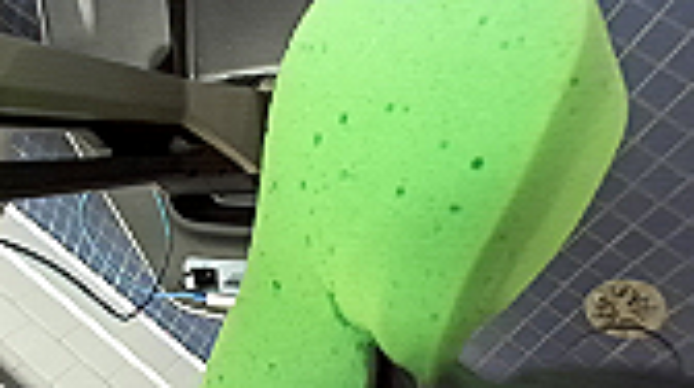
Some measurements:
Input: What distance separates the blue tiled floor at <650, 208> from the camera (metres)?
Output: 0.582 m
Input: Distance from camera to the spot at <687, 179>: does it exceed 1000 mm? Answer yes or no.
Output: No
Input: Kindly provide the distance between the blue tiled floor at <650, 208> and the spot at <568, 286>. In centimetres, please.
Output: 18.5 cm
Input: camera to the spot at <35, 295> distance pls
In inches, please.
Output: 40.7 in
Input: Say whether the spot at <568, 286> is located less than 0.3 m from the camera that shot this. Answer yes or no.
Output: No
